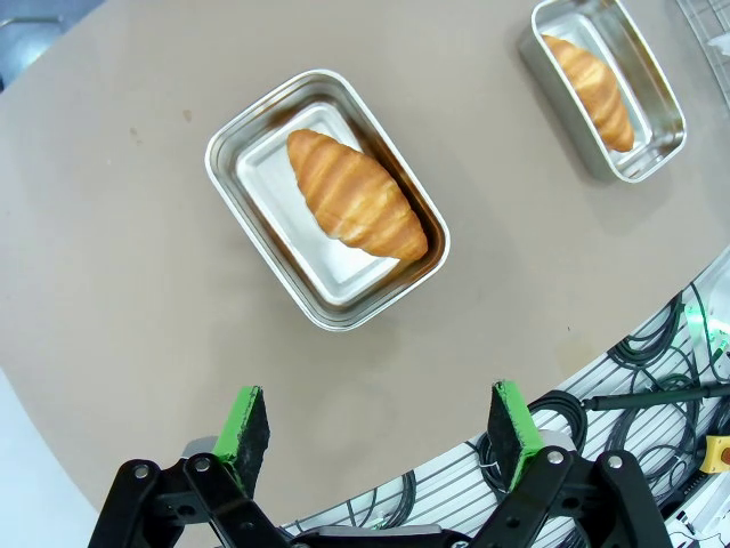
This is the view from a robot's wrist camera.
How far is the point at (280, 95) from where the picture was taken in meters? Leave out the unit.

0.294

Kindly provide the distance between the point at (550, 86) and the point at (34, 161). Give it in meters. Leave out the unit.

0.529

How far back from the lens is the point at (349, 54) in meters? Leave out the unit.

0.338

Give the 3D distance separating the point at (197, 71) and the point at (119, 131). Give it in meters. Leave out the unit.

0.097

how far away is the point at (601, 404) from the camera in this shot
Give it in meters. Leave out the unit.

0.511

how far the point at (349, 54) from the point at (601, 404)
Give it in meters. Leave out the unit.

0.552

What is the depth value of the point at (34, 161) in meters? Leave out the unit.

0.330

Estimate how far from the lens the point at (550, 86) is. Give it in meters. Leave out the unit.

0.329

